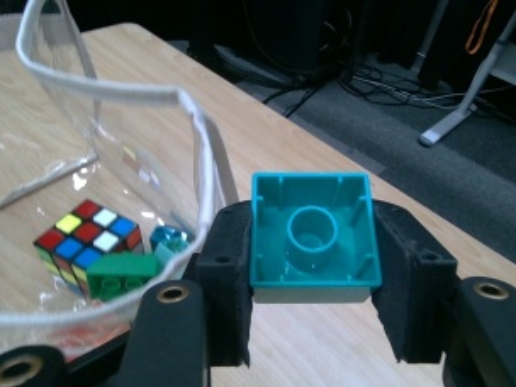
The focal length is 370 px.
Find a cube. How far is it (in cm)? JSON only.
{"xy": [90, 233], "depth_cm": 29.1}
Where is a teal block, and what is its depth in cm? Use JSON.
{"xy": [318, 262], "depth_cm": 9.4}
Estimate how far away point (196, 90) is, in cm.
54.9
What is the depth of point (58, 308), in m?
0.306
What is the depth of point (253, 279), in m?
0.087
